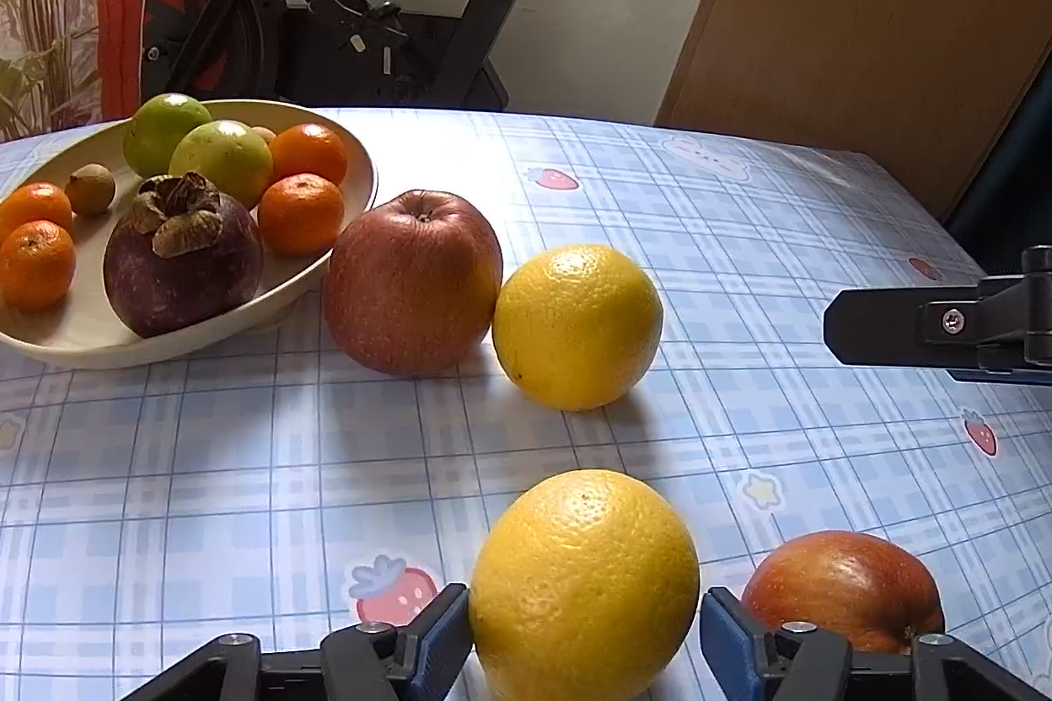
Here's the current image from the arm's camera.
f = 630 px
If the photo were cut vertically halfway between the red apple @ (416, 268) and the small brown fruit @ (88, 188), would the red apple be on the left or right piece? Answer: right
Which is horizontally closer to the right edge of the image, the small brown fruit @ (88, 188) or the red apple? Answer: the red apple
If the image centre were the origin and the x-axis pointed left, would the bowl @ (79, 333)'s x value be positive or negative? Answer: positive
